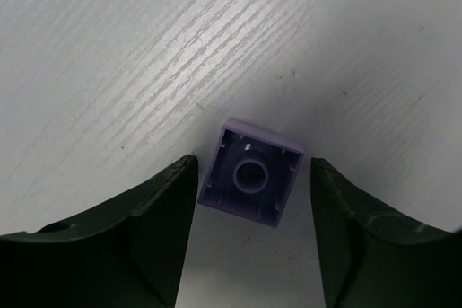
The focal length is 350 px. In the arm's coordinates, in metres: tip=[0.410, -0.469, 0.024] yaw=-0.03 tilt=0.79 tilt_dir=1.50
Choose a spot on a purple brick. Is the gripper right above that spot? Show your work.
Purple brick: at (255, 166)
Where the gripper would land: (252, 165)
Offset right in the image ≈ 0.001 m
Offset up in the image ≈ 0.003 m
Image right, in the arm's axes = (cos(yaw), sin(yaw)) = (cos(-0.03), sin(-0.03)) = (1.000, -0.030)
Image up, in the arm's axes = (-sin(yaw), cos(yaw)) = (0.030, 1.000)
Move = offset right × image right + offset up × image up = 0.001 × (1.000, -0.030) + 0.003 × (0.030, 1.000) = (0.001, 0.003) m
New position = tip + move = (0.410, -0.469) + (0.001, 0.003) = (0.411, -0.466) m
Length of the move = √(0.001² + 0.003²) = 0.003 m
Lined up (within 0.02 m)? 0.003 < 0.02, so yes
